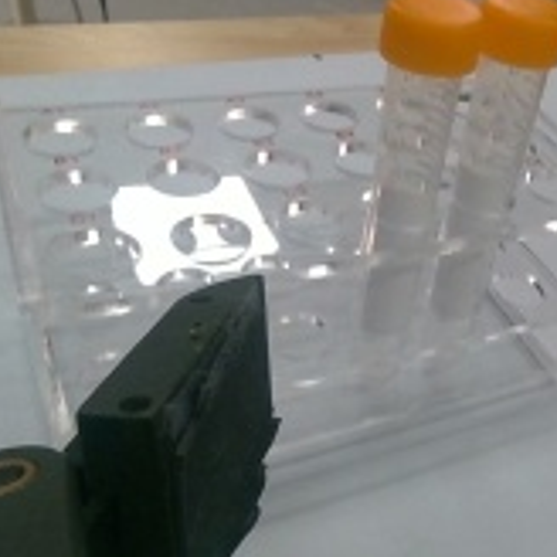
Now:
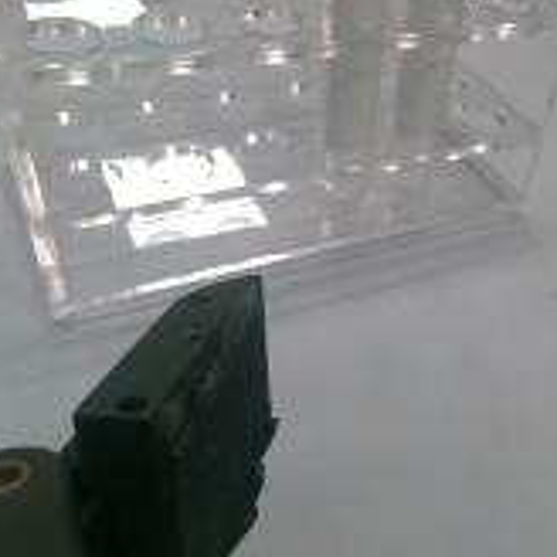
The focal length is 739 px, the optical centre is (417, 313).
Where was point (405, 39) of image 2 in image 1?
[450, 245]
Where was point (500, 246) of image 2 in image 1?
[535, 419]
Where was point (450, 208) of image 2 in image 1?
[483, 375]
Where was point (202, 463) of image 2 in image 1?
on the gripper
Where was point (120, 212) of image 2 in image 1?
hidden
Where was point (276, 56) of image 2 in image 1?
[319, 266]
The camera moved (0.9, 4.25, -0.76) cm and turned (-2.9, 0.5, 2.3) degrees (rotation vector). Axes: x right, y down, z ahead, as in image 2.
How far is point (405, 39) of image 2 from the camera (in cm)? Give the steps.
Match in image 1: (450, 245)
Lens distortion: small
With the camera's turn undone = (450, 245) rotated by (2.9, -0.5, -2.3) degrees = (440, 206)
Disparity in y = 206 - 39 = 167 px
Pixels from centre = 206 - 313 = -107 px
Depth = (focal length · move down - pixels from centre · move ahead) / disparity = (739 · 4.25 - (-107) · (-0.76)) / 167 = (3140.75 - 81.32) / 167 = 3059.43 / 167 = 18.3 cm
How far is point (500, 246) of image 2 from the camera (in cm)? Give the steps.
Match in image 1: (535, 419)
Lens distortion: small
With the camera's turn undone = (535, 419) rotated by (2.9, -0.5, -2.3) degrees = (531, 376)
Disparity in y = 376 - 246 = 130 px
Pixels from centre = 376 - 313 = 63 px
Depth = (focal length · move down - pixels from centre · move ahead) / disparity = (739 · 4.25 - 63 · (-0.76)) / 130 = (3140.75 - (-47.88)) / 130 = 3188.63 / 130 = 24.5 cm
